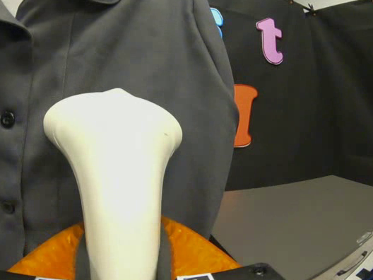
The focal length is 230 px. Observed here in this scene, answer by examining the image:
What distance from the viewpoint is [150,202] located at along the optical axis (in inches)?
4.61

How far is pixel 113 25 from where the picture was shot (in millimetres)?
203

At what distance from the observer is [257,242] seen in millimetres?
332

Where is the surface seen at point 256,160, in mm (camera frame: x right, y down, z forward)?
(371, 123, 1184)

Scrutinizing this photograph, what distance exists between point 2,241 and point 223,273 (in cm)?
23.0

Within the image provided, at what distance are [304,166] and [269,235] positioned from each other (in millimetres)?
1135

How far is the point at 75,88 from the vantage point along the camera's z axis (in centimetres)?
19.4

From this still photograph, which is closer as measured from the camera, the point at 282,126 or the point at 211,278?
the point at 211,278

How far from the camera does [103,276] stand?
0.282 ft

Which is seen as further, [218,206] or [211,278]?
[218,206]

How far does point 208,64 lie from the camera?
0.779 feet

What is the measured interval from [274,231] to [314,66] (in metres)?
1.351

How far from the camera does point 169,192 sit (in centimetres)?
22.9

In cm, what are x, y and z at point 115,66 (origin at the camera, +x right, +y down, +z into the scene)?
(-6.7, -8.3, 21.0)

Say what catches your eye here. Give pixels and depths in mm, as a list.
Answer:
- white garment steamer (116, 180): 113 mm

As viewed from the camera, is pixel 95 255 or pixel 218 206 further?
pixel 218 206

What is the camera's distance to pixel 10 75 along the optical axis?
0.549ft

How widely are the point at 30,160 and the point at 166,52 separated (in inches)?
7.41
